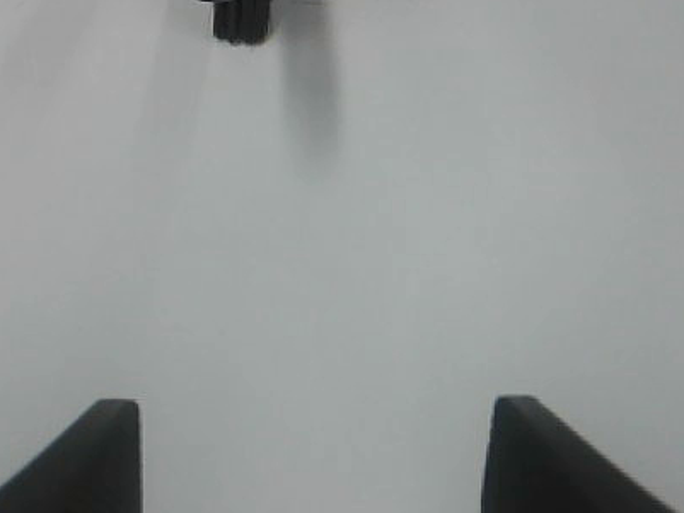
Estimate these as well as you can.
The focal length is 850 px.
Q1. From where the camera stands, is the surface at (x=11, y=190) or the surface at (x=432, y=401) closer?
A1. The surface at (x=432, y=401)

Q2. From where the camera stands, is the surface at (x=365, y=367) or the surface at (x=86, y=462) closer?
A2. The surface at (x=86, y=462)

Q3. From where the camera stands, is the surface at (x=128, y=212) or the surface at (x=191, y=467) closer?
A3. The surface at (x=191, y=467)

Q4. Tell me the distance from the camera to the surface at (x=24, y=256). Give it in cm.
A4. ~42.3 centimeters

Q5. Could you work out the distance between the surface at (x=128, y=212) and the surface at (x=24, y=256) in cm?
A5. ~5.6 centimeters

